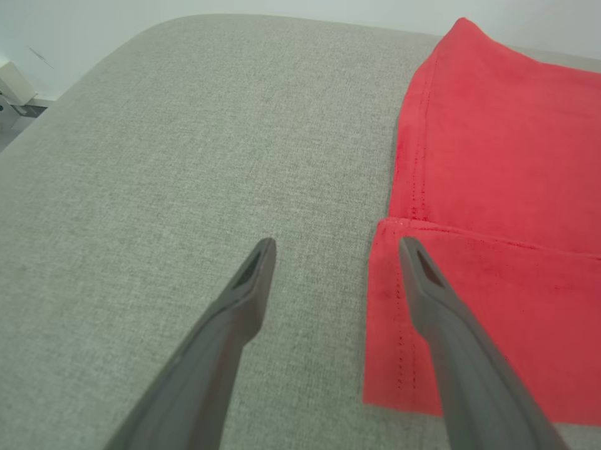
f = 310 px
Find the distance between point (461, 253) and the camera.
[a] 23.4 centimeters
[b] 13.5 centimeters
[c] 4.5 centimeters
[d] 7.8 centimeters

[b] 13.5 centimeters

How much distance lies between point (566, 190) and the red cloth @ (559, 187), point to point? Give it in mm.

4 millimeters

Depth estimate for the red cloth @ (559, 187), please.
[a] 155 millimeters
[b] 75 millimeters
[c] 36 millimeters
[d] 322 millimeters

[a] 155 millimeters

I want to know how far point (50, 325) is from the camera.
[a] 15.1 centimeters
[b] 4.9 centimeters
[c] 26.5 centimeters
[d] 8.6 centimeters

[a] 15.1 centimeters

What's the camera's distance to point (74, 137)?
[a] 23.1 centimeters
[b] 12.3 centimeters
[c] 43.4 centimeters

[a] 23.1 centimeters

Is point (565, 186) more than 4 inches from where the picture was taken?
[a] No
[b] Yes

[b] Yes

